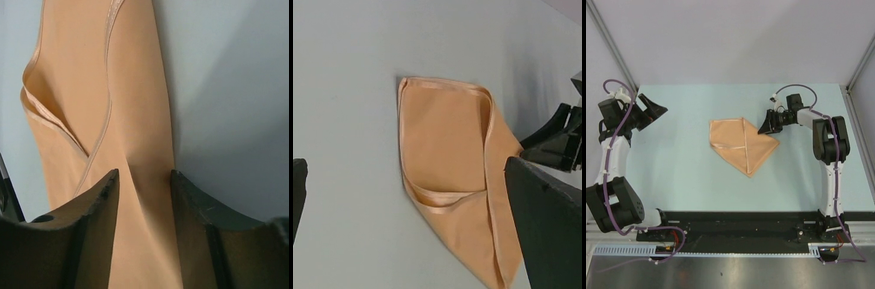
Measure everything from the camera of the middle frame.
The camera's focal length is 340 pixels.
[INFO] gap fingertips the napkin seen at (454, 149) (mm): 319
